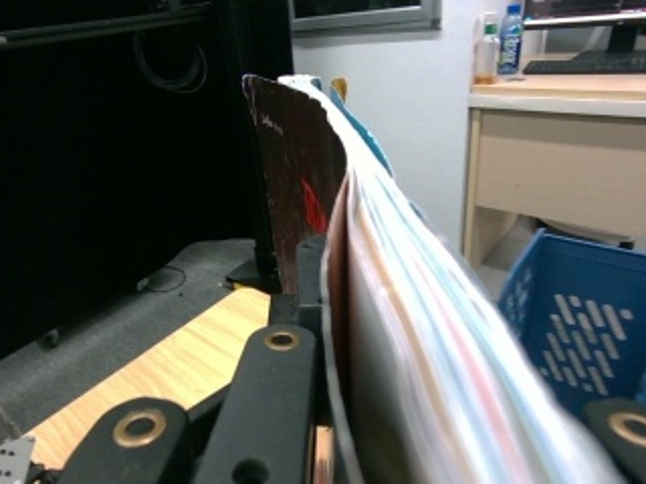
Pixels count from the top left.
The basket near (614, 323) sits 0.32 m from the camera.
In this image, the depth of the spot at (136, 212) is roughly 1.63 m.
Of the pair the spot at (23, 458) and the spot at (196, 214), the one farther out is the spot at (196, 214).
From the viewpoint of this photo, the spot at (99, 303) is 1.79 m away.
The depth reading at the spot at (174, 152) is 1.68 m.
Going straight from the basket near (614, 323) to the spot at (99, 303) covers 1.87 m.
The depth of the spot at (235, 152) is 1.67 m.
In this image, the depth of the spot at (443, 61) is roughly 1.39 m.
